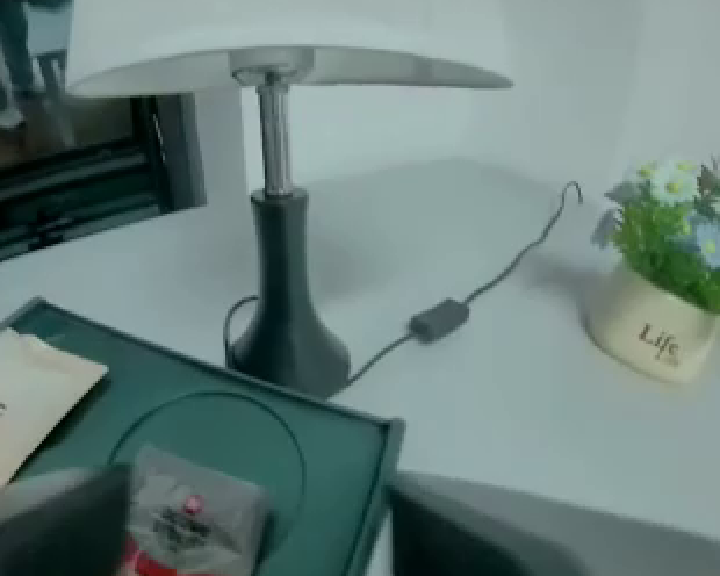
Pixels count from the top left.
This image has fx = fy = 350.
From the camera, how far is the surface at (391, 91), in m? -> 0.669 m.
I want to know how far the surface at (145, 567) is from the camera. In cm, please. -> 8.3 cm.
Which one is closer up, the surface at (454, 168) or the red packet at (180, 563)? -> The red packet at (180, 563).
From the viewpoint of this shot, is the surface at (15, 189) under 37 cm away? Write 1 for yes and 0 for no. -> 0
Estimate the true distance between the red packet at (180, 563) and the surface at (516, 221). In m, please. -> 0.594 m.
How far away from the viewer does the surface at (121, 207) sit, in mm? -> 965 mm.
